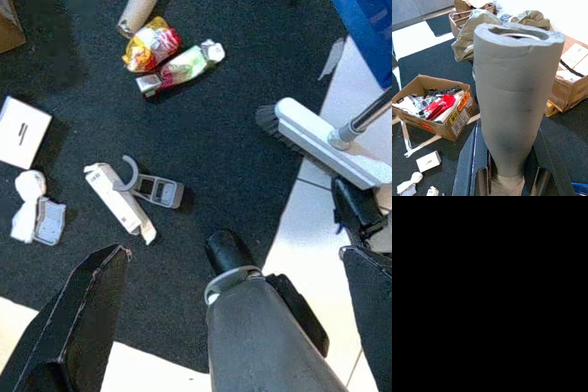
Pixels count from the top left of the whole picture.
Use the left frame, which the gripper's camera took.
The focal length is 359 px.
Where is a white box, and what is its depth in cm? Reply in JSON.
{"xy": [19, 132], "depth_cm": 59.0}
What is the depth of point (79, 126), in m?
0.640
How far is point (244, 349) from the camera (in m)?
0.180
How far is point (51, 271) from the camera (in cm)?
66.2
